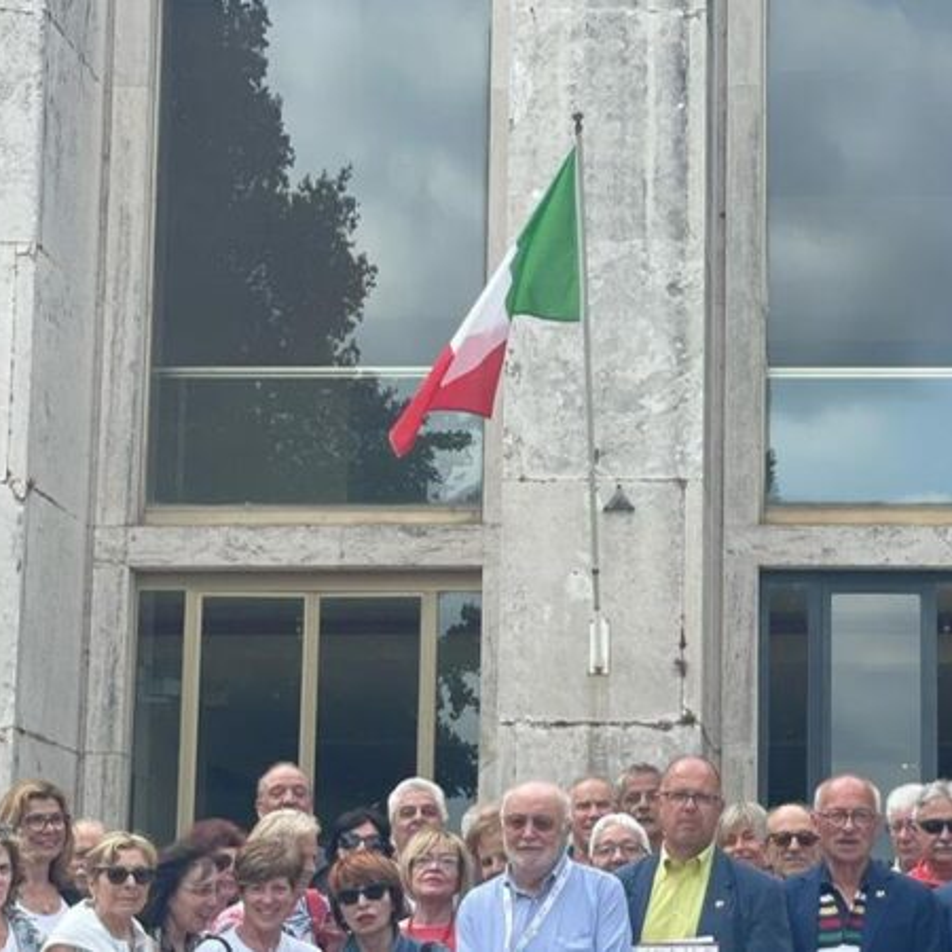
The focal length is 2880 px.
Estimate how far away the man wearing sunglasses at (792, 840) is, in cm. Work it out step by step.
Edge pixels: (790, 803), (790, 877)
Real size ≈ 32.4 cm
Size in the image = 877 - 803 = 74 px
Depth = focal length · real size / size in the image = 2880 · 32.4 / 74 = 1261.0 cm
